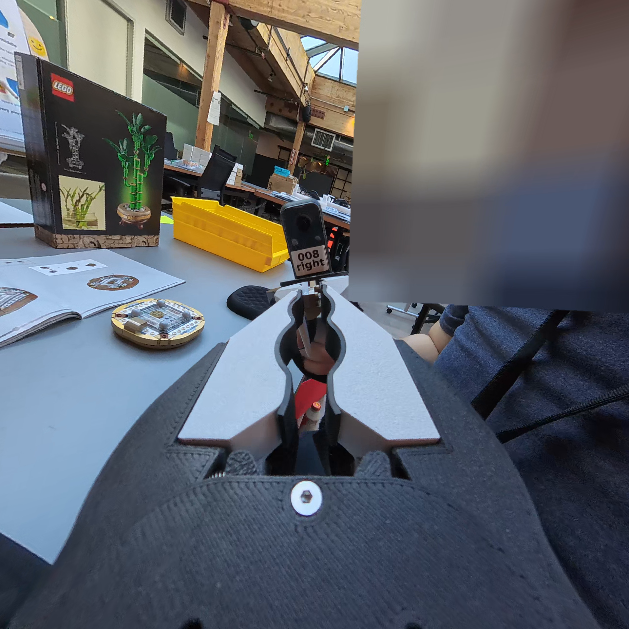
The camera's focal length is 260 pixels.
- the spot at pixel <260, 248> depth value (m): 0.659
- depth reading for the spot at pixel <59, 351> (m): 0.268
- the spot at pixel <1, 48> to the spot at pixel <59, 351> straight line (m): 0.540
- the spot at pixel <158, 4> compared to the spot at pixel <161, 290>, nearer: spot at pixel <161, 290>
